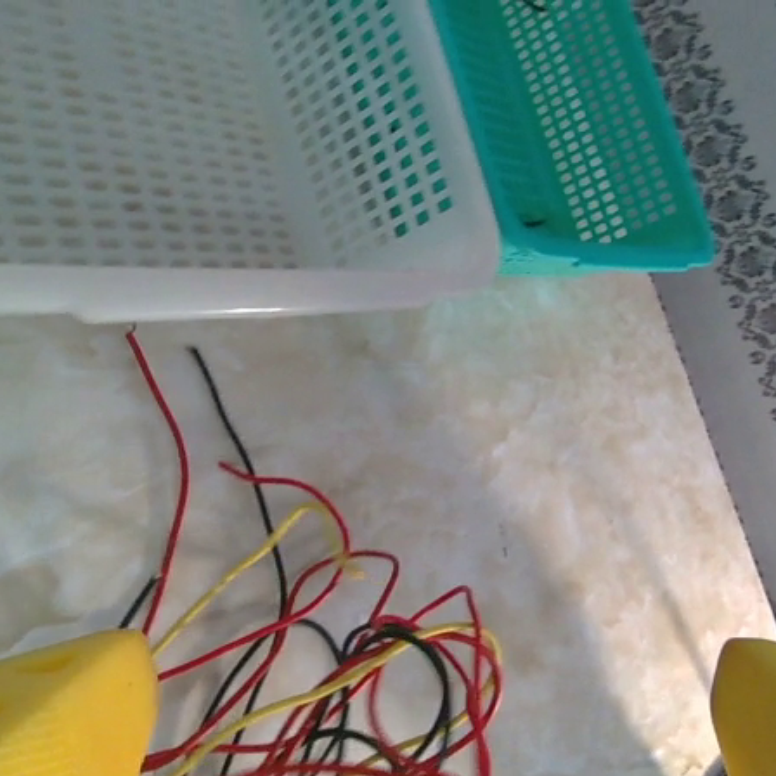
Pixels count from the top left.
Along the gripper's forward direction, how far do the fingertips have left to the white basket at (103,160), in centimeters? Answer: Approx. 26.6 centimeters.
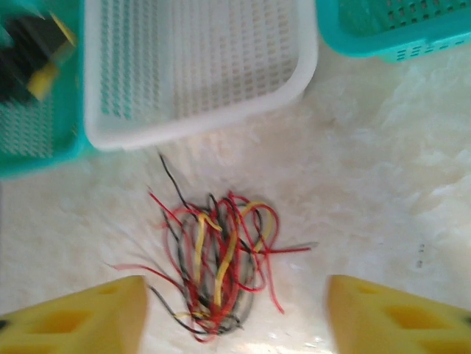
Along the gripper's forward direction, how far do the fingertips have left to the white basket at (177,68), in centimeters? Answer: Approx. 35.8 centimeters.
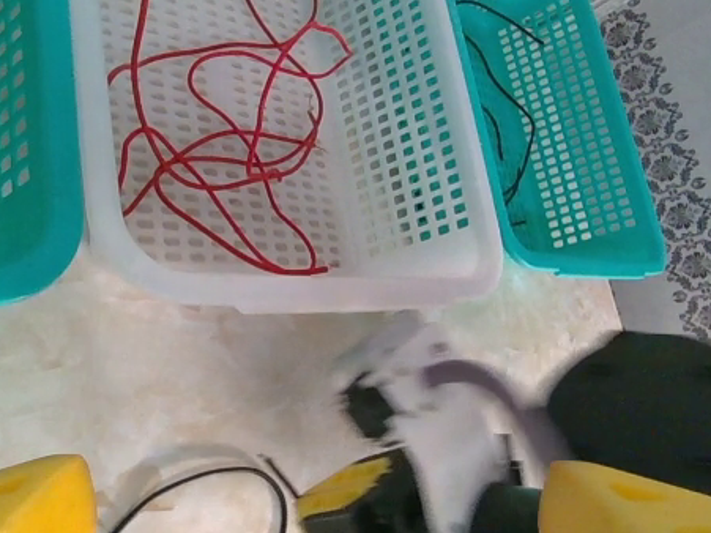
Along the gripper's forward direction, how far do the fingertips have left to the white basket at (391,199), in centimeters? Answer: Approx. 34.7 centimeters.
